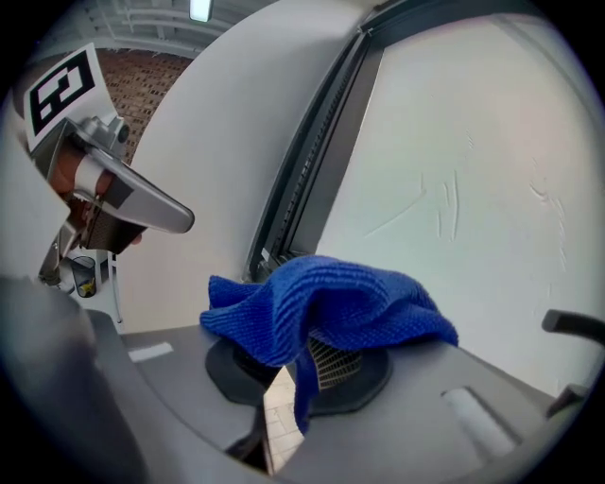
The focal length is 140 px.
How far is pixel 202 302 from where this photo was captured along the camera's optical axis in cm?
27.9

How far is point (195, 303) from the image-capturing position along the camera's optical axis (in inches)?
10.70

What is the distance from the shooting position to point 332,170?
0.780ft

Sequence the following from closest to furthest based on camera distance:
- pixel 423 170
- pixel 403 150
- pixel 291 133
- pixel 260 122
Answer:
pixel 423 170
pixel 403 150
pixel 260 122
pixel 291 133

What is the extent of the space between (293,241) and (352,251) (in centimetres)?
9.5

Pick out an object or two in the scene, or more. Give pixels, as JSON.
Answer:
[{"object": "cloth", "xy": [326, 302]}]

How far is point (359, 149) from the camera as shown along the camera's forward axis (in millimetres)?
236

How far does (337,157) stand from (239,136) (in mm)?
194

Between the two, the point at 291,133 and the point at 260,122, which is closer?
the point at 260,122

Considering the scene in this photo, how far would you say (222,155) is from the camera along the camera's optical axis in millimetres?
228

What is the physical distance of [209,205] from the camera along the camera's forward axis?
24.3 cm

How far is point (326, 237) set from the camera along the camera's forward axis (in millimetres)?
254

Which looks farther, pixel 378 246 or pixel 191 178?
pixel 191 178

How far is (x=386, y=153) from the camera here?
0.613 feet

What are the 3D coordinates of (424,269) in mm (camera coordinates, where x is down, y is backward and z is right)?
(32, -119, 126)

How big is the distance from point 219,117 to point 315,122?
7.20 inches

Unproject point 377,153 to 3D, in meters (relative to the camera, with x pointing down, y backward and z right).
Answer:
(-0.142, -0.201, 0.125)

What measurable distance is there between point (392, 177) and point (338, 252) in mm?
138
